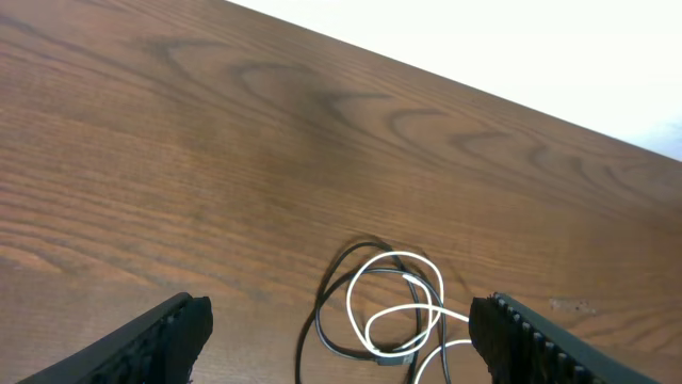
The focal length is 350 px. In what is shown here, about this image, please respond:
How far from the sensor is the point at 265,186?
382 mm

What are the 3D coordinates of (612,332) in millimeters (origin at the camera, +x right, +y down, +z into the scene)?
(376, 196, 480)

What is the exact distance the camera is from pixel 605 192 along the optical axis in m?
0.565

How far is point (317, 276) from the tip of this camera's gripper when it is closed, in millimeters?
282

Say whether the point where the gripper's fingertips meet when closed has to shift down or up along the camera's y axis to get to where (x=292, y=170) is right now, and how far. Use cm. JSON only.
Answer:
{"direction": "up", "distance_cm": 5.9}

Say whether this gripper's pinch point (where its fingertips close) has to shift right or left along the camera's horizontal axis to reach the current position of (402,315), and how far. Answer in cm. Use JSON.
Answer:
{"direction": "right", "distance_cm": 6.7}

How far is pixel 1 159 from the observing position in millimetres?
309

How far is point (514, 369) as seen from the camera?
8.3 centimetres

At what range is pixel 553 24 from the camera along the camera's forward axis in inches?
16.42

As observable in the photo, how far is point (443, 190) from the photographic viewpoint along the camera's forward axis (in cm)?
45.9

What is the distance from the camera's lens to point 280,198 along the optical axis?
0.382 metres

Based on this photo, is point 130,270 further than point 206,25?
No

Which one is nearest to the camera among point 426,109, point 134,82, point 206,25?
point 134,82

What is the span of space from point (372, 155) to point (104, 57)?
1.035 ft

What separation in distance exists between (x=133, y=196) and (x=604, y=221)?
65.3cm

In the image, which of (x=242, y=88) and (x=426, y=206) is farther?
(x=426, y=206)

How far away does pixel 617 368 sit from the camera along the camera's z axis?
6.0 centimetres

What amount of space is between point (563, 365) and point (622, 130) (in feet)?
2.318

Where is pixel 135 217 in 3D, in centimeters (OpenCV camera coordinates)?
(-20.0, 2.3, 33.0)

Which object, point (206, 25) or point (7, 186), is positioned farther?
point (206, 25)

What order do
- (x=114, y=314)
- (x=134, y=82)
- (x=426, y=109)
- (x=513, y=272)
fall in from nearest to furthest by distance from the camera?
1. (x=114, y=314)
2. (x=134, y=82)
3. (x=513, y=272)
4. (x=426, y=109)

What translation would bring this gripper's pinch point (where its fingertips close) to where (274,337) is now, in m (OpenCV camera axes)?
(-0.067, 0.109, 0.244)

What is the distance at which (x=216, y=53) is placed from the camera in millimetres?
409

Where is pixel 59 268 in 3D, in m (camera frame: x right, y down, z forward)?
(-0.248, 0.066, 0.299)

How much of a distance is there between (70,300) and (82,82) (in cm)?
21.5

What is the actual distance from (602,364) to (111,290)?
1.173 feet

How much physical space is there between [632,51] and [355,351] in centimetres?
50.6
